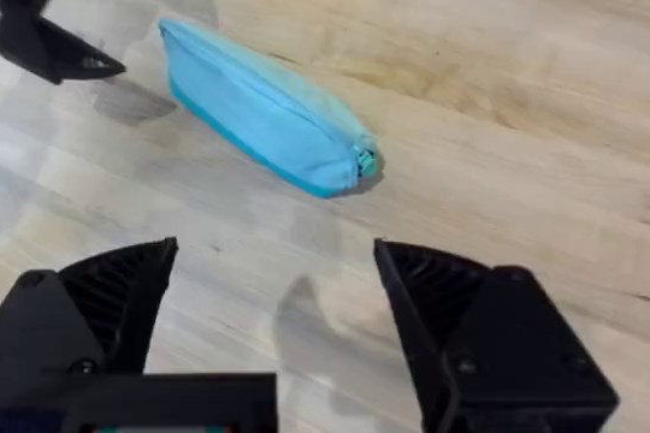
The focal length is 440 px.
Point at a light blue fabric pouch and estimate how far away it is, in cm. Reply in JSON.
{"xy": [275, 114], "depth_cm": 37.0}
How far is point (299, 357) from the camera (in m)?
0.406
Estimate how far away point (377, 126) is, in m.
0.431
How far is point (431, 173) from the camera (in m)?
0.412
